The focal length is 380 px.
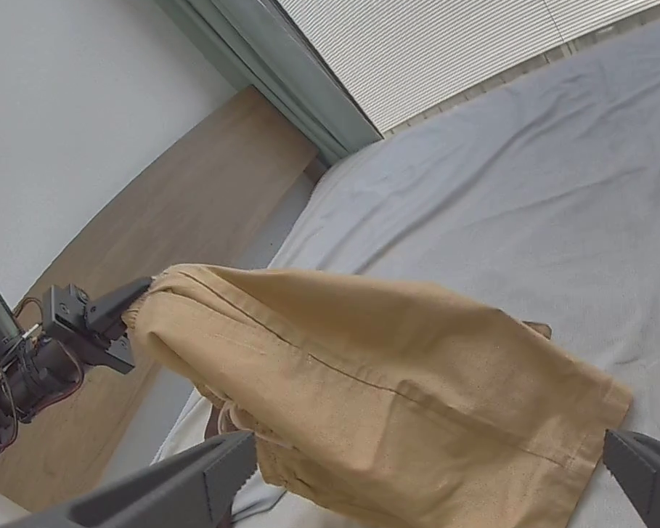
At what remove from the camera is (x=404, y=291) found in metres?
0.317

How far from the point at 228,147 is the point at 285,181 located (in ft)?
0.801

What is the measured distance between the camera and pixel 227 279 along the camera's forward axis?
36.2 centimetres

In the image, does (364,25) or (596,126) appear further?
(364,25)

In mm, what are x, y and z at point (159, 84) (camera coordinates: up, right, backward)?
(626, -643, -1271)

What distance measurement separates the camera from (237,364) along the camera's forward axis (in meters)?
0.315

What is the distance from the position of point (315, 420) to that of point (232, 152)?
1.189 m

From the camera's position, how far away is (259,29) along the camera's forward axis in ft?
3.951

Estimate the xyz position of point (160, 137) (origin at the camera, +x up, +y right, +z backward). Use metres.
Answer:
(0.416, -0.592, -1.242)

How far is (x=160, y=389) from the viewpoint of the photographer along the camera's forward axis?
1.003 meters

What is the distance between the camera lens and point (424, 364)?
0.328 meters

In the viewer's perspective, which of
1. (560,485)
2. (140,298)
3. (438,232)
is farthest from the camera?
(438,232)

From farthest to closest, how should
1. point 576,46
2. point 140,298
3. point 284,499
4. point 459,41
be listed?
point 459,41
point 576,46
point 284,499
point 140,298

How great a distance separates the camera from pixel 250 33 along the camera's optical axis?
122.6cm

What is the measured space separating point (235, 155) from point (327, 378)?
3.787 ft

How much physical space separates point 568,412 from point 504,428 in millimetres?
62

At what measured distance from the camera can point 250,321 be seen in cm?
34.7

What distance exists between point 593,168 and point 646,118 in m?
0.152

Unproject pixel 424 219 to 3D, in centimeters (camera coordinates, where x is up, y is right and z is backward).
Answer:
(9.1, 19.1, -75.1)

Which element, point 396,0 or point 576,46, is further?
point 396,0

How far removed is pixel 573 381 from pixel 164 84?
150.4 cm

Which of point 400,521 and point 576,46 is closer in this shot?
point 400,521

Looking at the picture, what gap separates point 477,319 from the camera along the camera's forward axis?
0.319m
